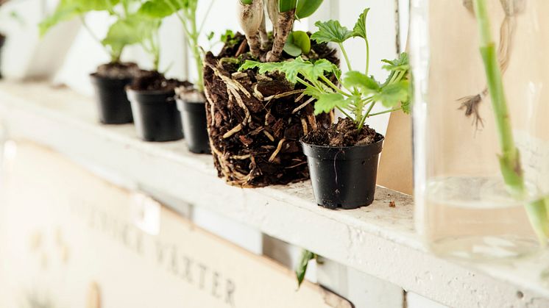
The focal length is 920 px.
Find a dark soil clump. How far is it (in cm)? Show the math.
Location: (257, 119)
Endpoints: (237, 34), (274, 184)
Span in the image = sqrt((274 - 237)^2 + (184 - 34)^2) = 154 px
Physical span ≈ 14.3 cm
Depth = focal length * physical span / span in the image = 920 * 14.3 / 154 = 85.4 cm
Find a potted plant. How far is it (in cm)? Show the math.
Location: (355, 101)
Endpoints: (338, 22), (348, 209)
Span in the image = sqrt((348 - 338)^2 + (209 - 22)^2) = 187 px
Physical span ≈ 15.9 cm
Depth = focal length * physical span / span in the image = 920 * 15.9 / 187 = 78.2 cm
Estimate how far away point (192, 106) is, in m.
0.963
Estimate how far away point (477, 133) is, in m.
0.699
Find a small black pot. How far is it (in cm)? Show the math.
Location: (344, 174)
Endpoints: (310, 173), (377, 174)
Span in the image = sqrt((377 - 310)^2 + (174 - 173)^2) = 67 px
Physical span ≈ 5.7 cm
Depth = focal length * physical span / span in the image = 920 * 5.7 / 67 = 78.3 cm
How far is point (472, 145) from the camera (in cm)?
70.2
